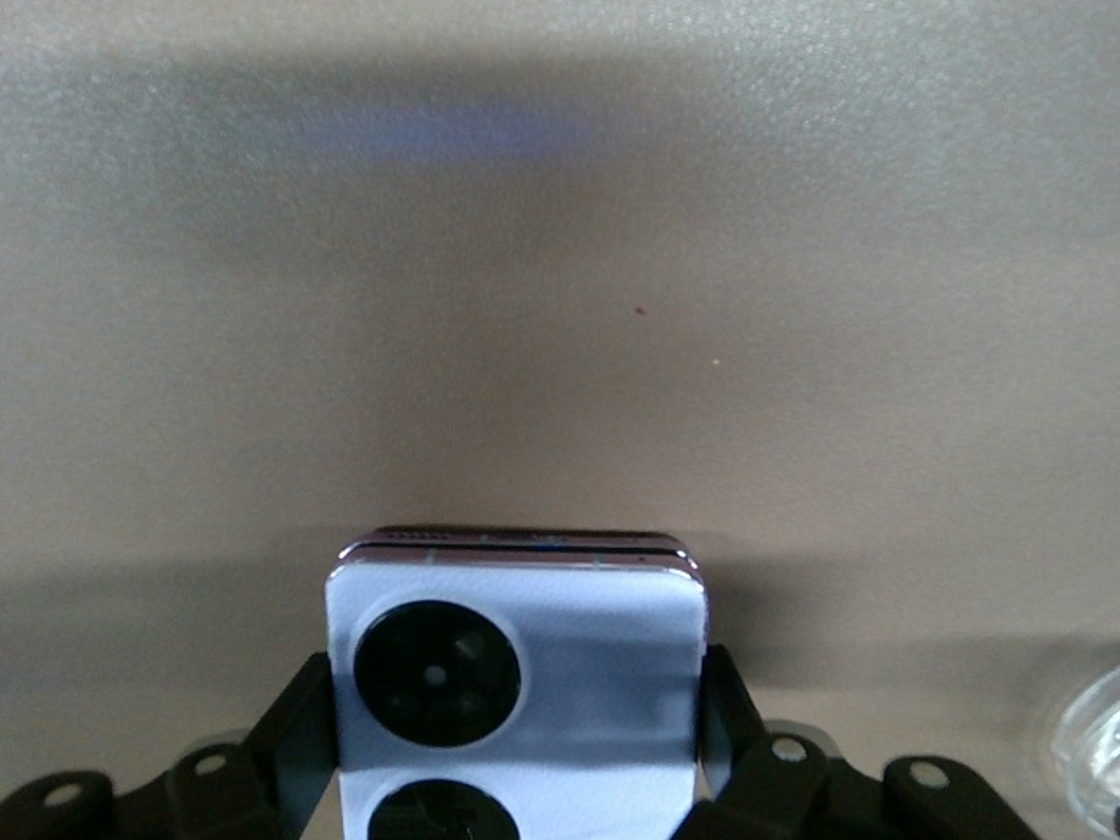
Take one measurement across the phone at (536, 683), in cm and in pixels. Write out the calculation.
Real span ≈ 7.1 cm
Edge pixels: (335, 683), (699, 683)
Span in pixels = 699 - 335 = 364 px
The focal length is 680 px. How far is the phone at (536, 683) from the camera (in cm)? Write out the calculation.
Depth = focal length * real span / span in pixels = 680 * 7.1 / 364 = 13.3 cm
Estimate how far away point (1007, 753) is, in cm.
15.8
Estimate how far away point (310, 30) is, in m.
0.102
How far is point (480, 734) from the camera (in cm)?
12.9
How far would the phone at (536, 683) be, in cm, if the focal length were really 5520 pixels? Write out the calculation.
Depth = focal length * real span / span in pixels = 5520 * 7.1 / 364 = 107.7 cm
